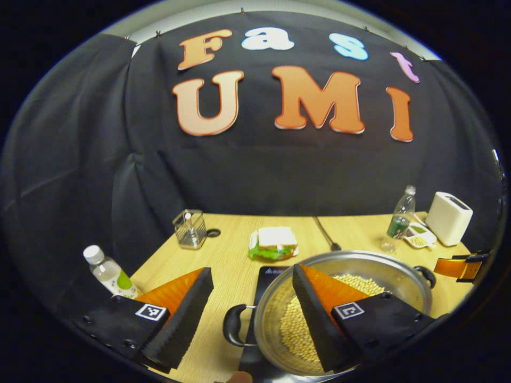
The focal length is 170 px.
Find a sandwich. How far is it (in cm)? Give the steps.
Location: (275, 246)
Edge pixels: (255, 243), (297, 243)
Span in pixels = 297 − 255 = 42 px
True span ≈ 11.7 cm
Depth = focal length × true span ÷ span in pixels = 170 × 11.7 ÷ 42 = 47.4 cm
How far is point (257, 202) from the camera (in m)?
0.721
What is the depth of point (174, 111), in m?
0.610
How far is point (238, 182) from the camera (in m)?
0.696
